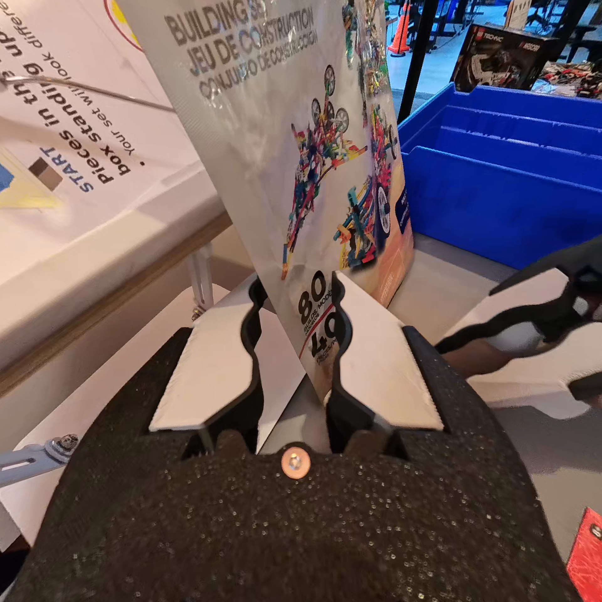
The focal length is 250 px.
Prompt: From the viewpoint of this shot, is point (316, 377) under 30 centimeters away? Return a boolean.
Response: true

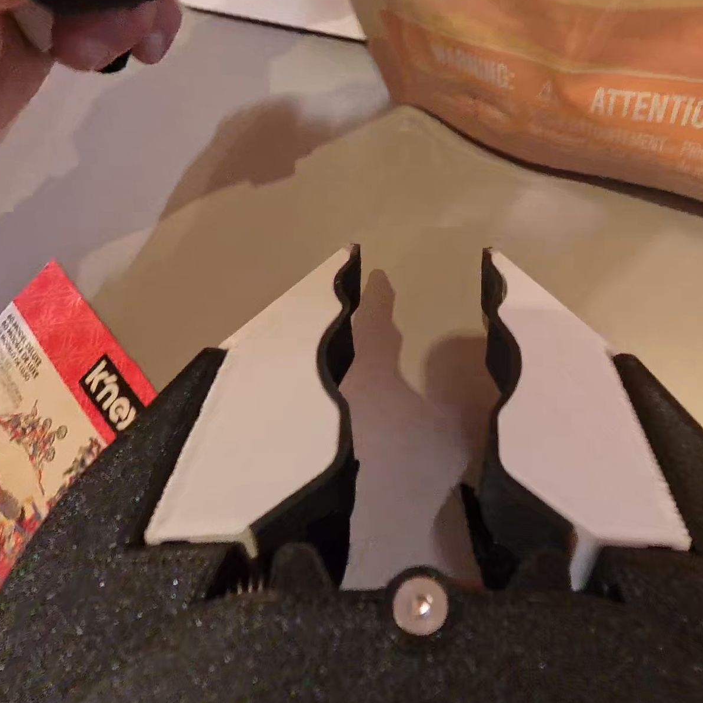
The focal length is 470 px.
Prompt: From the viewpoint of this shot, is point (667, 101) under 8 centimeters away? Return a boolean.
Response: false

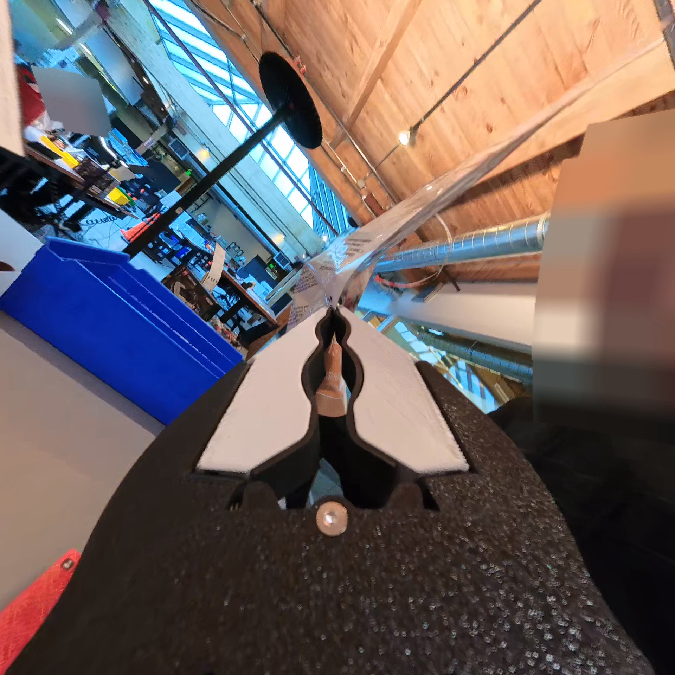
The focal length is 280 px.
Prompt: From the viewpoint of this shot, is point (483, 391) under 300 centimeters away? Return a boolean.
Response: false

